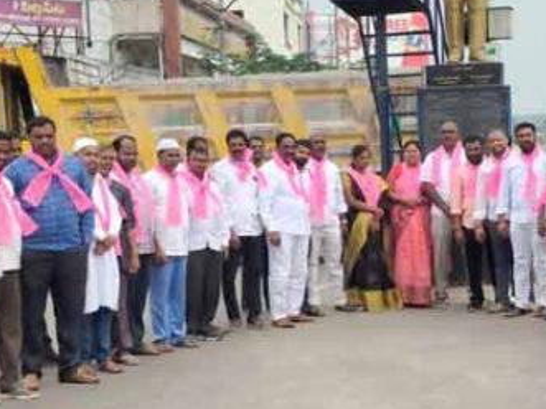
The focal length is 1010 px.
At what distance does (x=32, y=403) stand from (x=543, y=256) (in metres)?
4.82

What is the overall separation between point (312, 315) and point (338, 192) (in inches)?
48.8

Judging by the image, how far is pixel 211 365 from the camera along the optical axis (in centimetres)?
755

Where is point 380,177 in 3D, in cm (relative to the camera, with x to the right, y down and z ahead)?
(111, -28, 1048)

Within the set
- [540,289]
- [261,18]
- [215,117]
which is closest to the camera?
[540,289]

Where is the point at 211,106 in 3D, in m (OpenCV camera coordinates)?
(-0.73, -1.19, 12.47)

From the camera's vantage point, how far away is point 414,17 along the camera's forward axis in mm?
16056

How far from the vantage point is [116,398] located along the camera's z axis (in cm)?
667

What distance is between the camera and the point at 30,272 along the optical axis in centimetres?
684

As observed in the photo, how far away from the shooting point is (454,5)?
39.8 feet

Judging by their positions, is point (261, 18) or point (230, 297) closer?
point (230, 297)

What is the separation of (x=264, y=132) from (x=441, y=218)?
9.94ft

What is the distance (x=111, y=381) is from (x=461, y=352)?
2.57 metres

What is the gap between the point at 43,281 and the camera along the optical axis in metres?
6.89

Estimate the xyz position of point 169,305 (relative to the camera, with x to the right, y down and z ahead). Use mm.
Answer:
(-844, 830, 8380)

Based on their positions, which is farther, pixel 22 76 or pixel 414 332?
pixel 22 76

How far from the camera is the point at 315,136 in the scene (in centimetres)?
1203

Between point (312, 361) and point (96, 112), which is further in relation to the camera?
point (96, 112)

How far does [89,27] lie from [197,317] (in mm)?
30916

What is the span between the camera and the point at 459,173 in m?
9.79

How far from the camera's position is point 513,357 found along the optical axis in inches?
288

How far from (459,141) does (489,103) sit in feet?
3.54

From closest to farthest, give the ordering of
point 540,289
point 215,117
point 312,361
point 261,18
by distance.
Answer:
point 312,361 < point 540,289 < point 215,117 < point 261,18
